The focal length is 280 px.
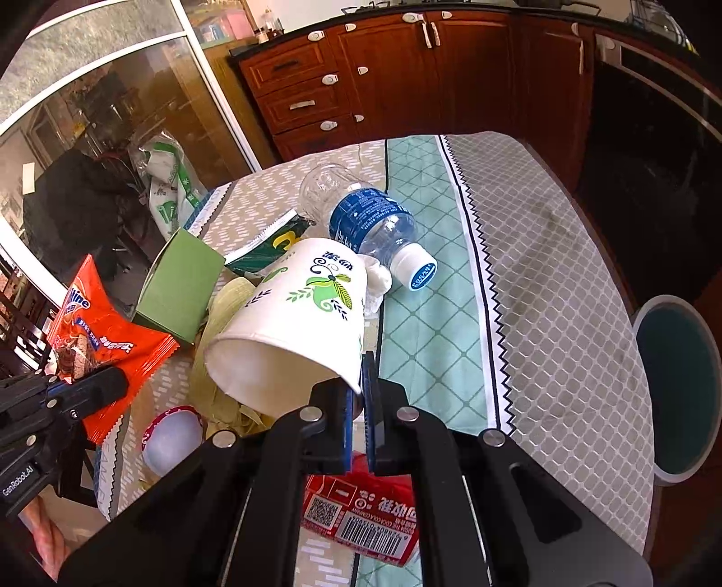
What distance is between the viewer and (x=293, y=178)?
1.291ft

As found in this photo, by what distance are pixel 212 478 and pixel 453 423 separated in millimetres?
148

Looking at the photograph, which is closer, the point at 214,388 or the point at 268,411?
the point at 268,411

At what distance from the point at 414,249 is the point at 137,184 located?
1796mm

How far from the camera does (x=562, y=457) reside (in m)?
0.116

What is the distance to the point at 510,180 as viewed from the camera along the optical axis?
0.271 meters

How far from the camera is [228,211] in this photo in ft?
1.302

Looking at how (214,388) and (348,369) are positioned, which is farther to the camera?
(214,388)

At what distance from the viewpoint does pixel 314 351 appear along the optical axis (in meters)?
0.090

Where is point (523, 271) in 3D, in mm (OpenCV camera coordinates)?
(141, -17, 203)

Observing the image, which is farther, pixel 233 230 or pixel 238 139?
pixel 238 139

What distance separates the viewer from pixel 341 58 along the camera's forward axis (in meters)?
0.846

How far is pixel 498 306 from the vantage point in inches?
7.65

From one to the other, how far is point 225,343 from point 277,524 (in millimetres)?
94

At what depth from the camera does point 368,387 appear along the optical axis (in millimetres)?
97

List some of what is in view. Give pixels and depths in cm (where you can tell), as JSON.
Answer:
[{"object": "white paper cup", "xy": [293, 325], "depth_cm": 9.5}, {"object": "round teal bin", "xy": [677, 389]}, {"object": "patterned cloth", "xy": [542, 280], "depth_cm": 19.2}, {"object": "green box", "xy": [185, 289], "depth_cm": 21.1}, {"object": "plastic bottle", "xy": [325, 185], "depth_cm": 24.4}, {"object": "blue-labelled water bottle", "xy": [379, 230]}]

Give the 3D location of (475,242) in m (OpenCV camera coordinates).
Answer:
(0.109, -0.044, 0.235)

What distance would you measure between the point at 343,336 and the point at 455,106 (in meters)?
1.293
